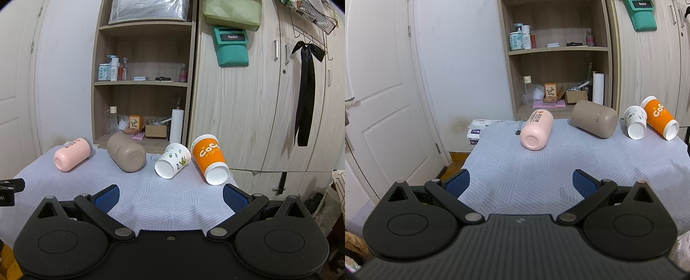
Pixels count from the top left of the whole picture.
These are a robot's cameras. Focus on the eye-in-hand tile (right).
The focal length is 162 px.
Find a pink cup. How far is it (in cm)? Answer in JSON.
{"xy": [537, 132], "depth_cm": 33.2}
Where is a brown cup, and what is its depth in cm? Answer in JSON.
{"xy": [594, 118], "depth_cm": 35.4}
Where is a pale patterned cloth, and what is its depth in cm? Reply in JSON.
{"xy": [539, 170], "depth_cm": 29.7}
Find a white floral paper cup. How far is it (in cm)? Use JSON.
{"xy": [635, 122], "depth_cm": 32.2}
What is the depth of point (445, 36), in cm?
101.1
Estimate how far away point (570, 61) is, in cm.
88.3
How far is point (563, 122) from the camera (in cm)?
46.9
